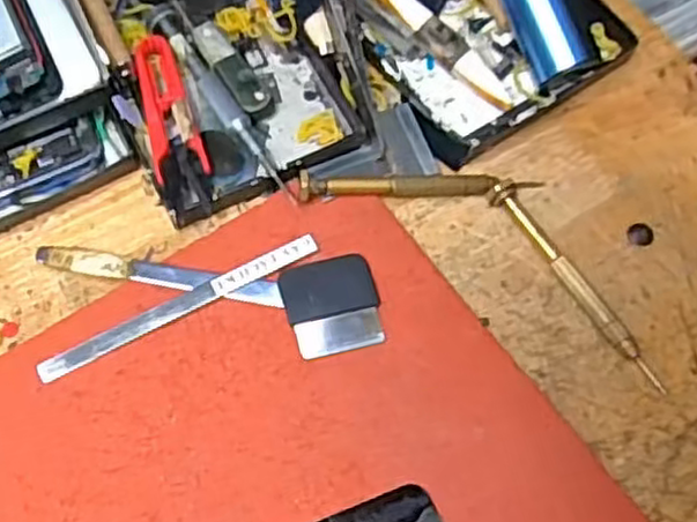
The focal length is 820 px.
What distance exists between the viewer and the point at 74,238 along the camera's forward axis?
14.19 inches

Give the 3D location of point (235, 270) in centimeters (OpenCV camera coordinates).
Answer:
(-5.0, 0.5, 35.2)

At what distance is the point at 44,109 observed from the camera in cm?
35.6

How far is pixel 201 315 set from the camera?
1.133 ft

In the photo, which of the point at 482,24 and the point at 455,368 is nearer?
the point at 455,368

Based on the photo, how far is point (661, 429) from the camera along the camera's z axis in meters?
0.342

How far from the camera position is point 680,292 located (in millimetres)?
369

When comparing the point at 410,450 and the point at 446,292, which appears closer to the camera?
the point at 410,450

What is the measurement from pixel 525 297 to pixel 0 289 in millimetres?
231

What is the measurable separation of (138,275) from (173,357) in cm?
4.1

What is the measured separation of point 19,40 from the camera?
0.360 metres

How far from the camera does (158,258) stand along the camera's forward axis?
1.186ft

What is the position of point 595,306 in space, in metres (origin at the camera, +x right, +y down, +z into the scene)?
(0.102, 0.020, 0.356)

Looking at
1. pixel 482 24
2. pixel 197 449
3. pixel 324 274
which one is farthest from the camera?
pixel 482 24

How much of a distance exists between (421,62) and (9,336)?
23.3cm

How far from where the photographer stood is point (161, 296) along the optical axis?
349mm

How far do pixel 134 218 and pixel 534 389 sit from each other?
0.623 feet

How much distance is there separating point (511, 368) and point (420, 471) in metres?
0.059

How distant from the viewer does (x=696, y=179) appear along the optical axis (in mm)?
391

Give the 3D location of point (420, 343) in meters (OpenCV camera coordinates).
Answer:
(0.029, 0.035, 0.346)

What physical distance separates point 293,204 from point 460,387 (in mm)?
108

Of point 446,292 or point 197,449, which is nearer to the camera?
point 197,449

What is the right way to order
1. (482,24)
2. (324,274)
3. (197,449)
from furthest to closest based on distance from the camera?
1. (482,24)
2. (324,274)
3. (197,449)
